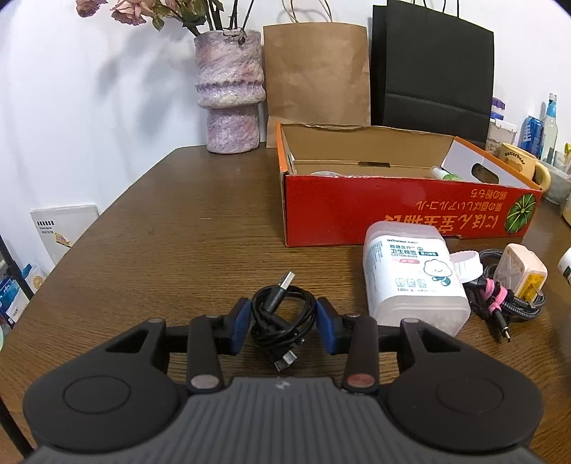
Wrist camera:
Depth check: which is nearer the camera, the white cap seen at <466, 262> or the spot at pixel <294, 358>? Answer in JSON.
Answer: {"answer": "spot at pixel <294, 358>"}
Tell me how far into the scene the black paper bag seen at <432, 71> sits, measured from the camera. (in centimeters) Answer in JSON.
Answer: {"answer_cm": 37.9}
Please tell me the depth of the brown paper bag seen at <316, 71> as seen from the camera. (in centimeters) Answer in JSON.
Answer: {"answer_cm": 44.3}
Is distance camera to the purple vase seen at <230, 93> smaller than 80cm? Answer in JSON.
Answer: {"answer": true}
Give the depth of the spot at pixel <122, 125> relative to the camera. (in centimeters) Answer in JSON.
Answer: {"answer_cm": 56.7}
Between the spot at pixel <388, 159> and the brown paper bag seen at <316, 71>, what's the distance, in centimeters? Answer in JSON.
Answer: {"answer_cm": 22.0}
